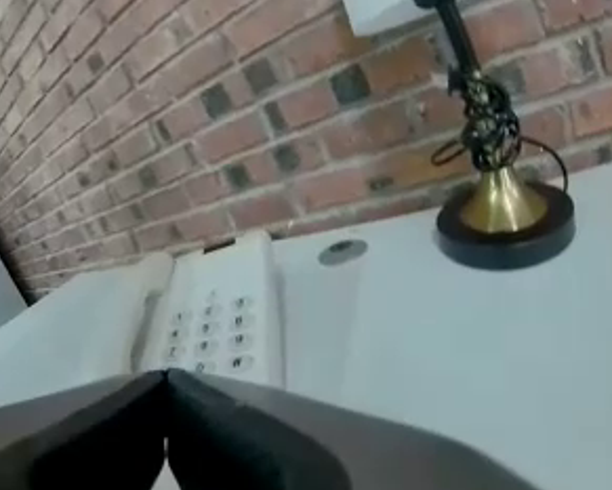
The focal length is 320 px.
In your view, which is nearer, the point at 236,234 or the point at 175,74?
the point at 175,74

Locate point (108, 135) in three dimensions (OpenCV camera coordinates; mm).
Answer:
(-347, -205, 480)

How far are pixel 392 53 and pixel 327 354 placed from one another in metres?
0.324

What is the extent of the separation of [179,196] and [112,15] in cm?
33.0

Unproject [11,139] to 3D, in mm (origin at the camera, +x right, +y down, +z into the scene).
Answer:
(-728, -276, 545)

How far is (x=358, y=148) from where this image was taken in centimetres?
41.4

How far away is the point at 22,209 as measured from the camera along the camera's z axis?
66.5 cm

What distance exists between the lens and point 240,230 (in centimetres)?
51.3

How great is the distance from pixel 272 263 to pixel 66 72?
54.2cm

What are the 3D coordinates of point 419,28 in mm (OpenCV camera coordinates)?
(144, -231, 332)

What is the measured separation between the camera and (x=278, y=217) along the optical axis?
19.17 inches

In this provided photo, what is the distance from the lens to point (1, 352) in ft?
1.276

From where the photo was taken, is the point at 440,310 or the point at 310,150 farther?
the point at 310,150

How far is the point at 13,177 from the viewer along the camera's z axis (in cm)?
60.8

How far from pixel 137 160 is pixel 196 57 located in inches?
8.59

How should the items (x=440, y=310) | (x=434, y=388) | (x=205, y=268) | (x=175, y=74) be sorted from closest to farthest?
(x=434, y=388) < (x=440, y=310) < (x=205, y=268) < (x=175, y=74)

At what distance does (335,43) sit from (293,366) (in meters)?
0.350

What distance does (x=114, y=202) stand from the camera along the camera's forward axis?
558mm

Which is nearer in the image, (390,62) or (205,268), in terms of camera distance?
(205,268)

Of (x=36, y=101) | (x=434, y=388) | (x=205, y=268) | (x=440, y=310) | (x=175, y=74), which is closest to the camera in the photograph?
(x=434, y=388)

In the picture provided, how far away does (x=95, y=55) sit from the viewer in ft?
1.329

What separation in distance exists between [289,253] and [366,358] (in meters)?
0.223

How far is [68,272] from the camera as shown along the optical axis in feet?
2.406
